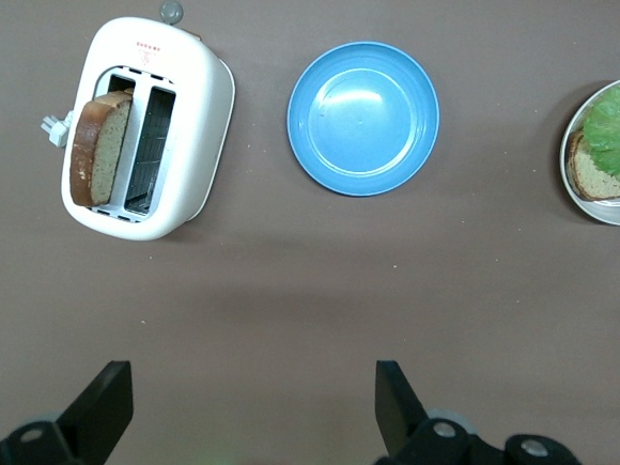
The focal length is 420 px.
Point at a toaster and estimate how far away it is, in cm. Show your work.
Position in the image: (182, 86)
Endpoints: (120, 237), (173, 27)
Apparent size = sqrt((173 - 120)^2 + (237 - 27)^2) = 217 px
Actual size ≈ 21.7 cm
Depth = focal length * actual size / apparent size = 420 * 21.7 / 217 = 42.0 cm
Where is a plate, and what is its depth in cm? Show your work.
Position in the image: (365, 107)
Endpoints: (363, 42), (363, 196)
Apparent size = 196 - 42 = 154 px
Actual size ≈ 19.9 cm
Depth = focal length * actual size / apparent size = 420 * 19.9 / 154 = 54.3 cm
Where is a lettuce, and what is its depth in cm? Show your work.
Position in the image: (602, 118)
Endpoints: (601, 96), (601, 169)
Apparent size = 169 - 96 = 73 px
Actual size ≈ 9.5 cm
Depth = focal length * actual size / apparent size = 420 * 9.5 / 73 = 54.7 cm
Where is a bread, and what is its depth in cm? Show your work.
Position in the image: (101, 127)
Endpoints: (83, 205), (108, 93)
Apparent size = sqrt((108 - 83)^2 + (205 - 93)^2) = 115 px
Actual size ≈ 10.5 cm
Depth = focal length * actual size / apparent size = 420 * 10.5 / 115 = 38.3 cm
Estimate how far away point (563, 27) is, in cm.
54.1
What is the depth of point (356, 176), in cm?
56.5
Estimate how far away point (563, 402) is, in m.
0.629
